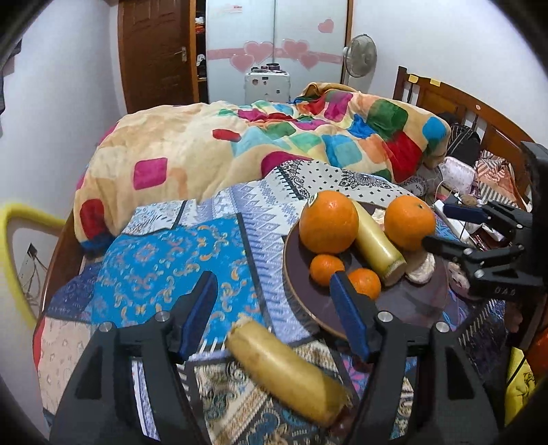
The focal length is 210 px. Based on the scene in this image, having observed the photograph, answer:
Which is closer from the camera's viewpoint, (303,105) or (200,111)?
(200,111)

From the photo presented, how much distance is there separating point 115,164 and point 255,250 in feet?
1.602

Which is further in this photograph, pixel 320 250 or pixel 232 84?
pixel 232 84

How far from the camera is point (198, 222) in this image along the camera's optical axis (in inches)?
14.55

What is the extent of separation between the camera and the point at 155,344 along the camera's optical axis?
2.19 inches

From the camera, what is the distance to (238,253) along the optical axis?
23.7 cm

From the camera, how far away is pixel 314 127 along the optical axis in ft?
2.063

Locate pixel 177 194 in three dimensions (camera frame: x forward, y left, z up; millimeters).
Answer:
(411, 205, 56)

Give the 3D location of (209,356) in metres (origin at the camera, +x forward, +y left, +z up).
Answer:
(0.150, 0.057, -0.118)

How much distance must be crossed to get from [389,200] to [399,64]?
5.500 feet

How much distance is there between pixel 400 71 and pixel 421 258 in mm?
1721

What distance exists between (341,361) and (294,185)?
0.994ft

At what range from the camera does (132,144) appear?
1.511 ft

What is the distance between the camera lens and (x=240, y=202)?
398mm

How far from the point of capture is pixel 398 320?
6.7 centimetres

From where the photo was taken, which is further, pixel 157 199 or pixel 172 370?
pixel 157 199

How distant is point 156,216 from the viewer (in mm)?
333

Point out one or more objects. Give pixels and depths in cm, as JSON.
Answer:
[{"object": "bedspread", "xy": [153, 267], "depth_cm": 21.5}, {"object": "bright patchwork blanket", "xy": [240, 147], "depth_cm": 47.2}]
